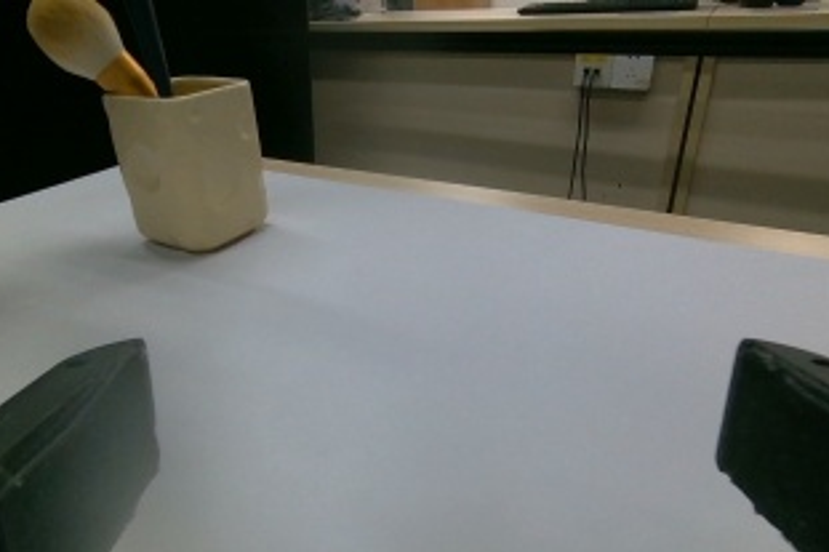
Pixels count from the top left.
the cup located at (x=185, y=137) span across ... 0.098 metres
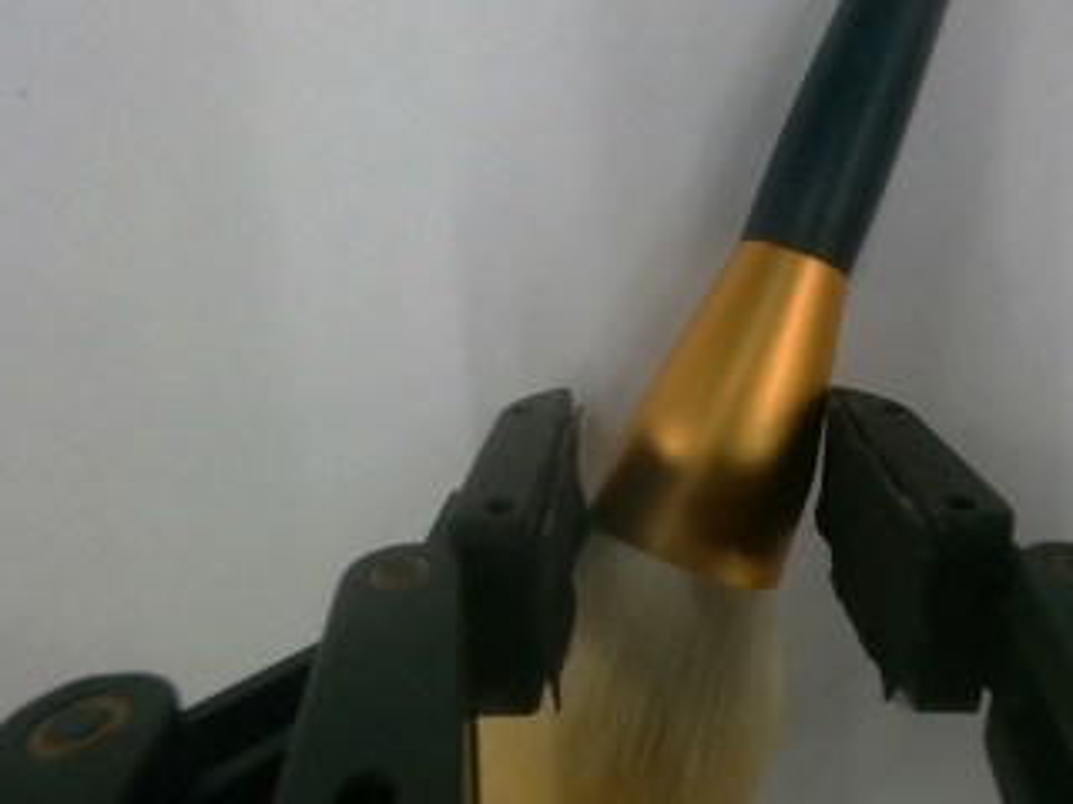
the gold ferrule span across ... 0.021 metres
